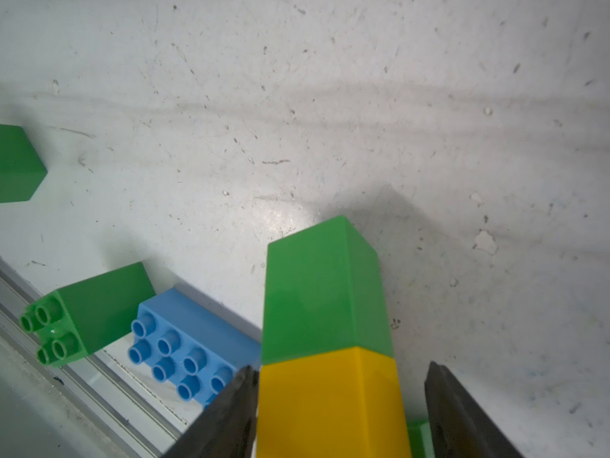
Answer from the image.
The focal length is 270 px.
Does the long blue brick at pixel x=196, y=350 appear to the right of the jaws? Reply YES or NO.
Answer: NO
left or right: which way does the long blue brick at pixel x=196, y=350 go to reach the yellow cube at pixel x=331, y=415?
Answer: right
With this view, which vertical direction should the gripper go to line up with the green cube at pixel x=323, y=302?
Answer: up
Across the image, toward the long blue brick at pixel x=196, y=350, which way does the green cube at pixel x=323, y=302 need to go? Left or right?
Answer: left
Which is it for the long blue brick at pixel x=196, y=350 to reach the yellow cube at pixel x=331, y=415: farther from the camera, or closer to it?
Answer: closer
